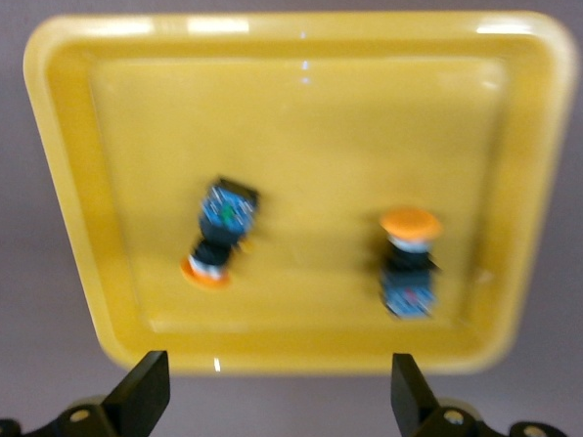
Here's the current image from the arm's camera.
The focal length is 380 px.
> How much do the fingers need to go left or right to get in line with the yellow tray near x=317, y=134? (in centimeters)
Right by 2 cm
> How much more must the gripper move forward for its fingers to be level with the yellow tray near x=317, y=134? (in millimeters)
Around 124 mm
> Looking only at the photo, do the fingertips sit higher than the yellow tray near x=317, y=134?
No
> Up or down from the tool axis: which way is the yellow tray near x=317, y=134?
Up
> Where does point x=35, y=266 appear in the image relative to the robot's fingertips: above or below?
Above
